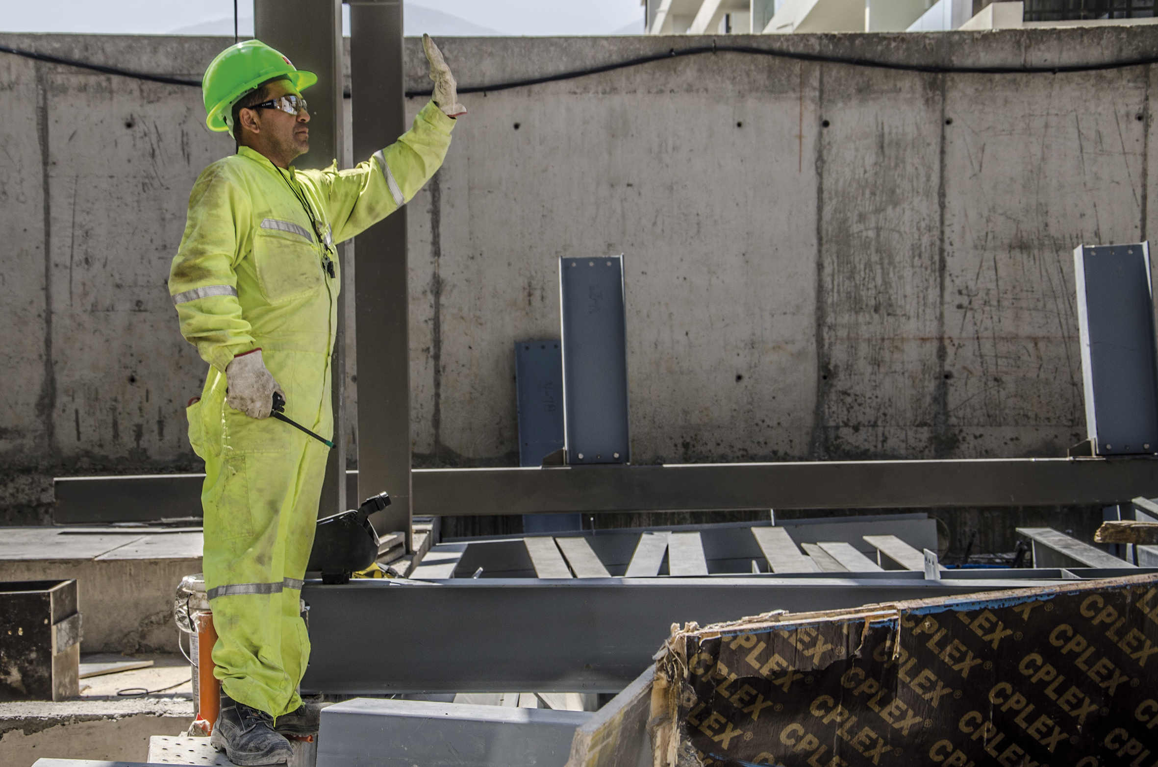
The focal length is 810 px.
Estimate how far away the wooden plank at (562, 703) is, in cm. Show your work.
Opposite edges: (537, 700), (597, 702)
Physical span ≈ 23.0 cm
Apparent span = √((597 − 537)² + (702 − 700)²) = 60 px
Distance from the camera = focal length × physical span ÷ apparent span = 810 × 23.0 ÷ 60 = 310.5 cm
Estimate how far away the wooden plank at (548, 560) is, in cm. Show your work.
Opposite edges: (524, 539), (572, 577)
Physical span ≈ 30.0 cm
Apparent span = √((572 − 524)² + (577 − 539)²) = 61 px
Distance from the camera = focal length × physical span ÷ apparent span = 810 × 30.0 ÷ 61 = 398.4 cm
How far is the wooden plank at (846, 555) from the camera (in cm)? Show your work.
Opposite edges: (817, 543), (882, 571)
Physical span ≈ 33.9 cm
Apparent span = √((882 − 817)² + (571 − 543)²) = 71 px
Distance from the camera = focal length × physical span ÷ apparent span = 810 × 33.9 ÷ 71 = 386.7 cm
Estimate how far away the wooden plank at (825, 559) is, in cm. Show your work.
Opposite edges: (802, 542), (838, 571)
Physical span ≈ 22.2 cm
Apparent span = √((838 − 802)² + (571 − 542)²) = 46 px
Distance from the camera = focal length × physical span ÷ apparent span = 810 × 22.2 ÷ 46 = 390.9 cm
